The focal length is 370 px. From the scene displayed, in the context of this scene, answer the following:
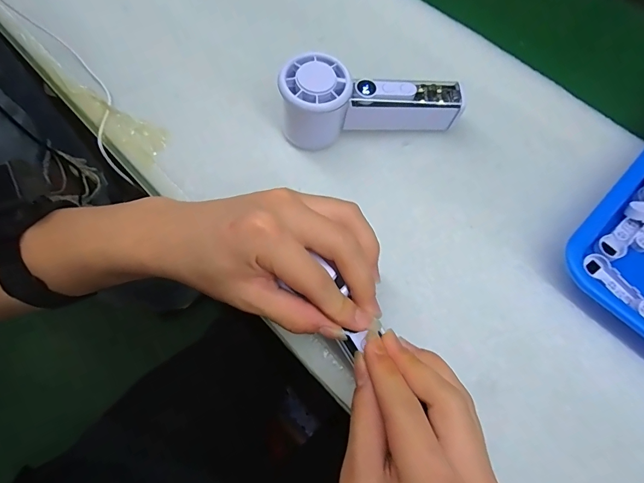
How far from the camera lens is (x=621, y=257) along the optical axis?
292 mm

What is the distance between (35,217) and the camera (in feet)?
0.836

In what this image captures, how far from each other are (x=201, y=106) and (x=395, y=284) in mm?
656

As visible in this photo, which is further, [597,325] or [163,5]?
[163,5]

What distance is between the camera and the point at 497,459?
0.253 metres

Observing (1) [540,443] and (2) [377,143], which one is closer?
(1) [540,443]

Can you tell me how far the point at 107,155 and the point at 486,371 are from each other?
0.383 meters

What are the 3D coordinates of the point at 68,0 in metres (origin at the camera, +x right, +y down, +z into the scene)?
(-0.363, -0.345, 0.531)

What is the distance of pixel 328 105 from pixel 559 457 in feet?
0.964

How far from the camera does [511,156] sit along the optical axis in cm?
33.2

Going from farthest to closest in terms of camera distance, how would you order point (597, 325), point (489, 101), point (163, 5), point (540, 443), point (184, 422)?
point (163, 5) > point (184, 422) > point (489, 101) > point (597, 325) > point (540, 443)

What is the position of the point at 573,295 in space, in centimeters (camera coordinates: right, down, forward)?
(19.7, 4.2, 29.1)

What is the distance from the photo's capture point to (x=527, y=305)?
0.943ft

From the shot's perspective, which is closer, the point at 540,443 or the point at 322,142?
the point at 540,443

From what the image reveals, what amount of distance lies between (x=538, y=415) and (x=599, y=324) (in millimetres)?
87

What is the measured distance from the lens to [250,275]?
0.215m

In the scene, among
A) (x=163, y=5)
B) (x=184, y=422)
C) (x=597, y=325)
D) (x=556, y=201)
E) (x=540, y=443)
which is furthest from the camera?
(x=163, y=5)

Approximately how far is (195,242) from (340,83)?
0.170 m

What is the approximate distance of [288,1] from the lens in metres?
0.629

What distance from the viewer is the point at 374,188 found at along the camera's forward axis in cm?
32.1

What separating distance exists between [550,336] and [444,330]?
0.261 feet

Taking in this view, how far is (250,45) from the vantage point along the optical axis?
698 mm

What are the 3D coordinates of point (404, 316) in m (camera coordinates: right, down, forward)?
(0.063, 0.057, 0.283)
